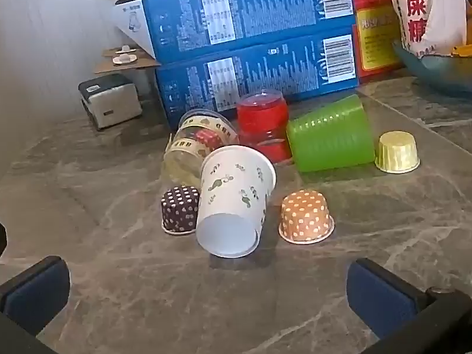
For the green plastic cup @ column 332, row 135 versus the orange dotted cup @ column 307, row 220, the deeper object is the green plastic cup.
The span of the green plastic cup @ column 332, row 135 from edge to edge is 8.4 centimeters.
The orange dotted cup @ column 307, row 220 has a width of 4.4 centimeters.
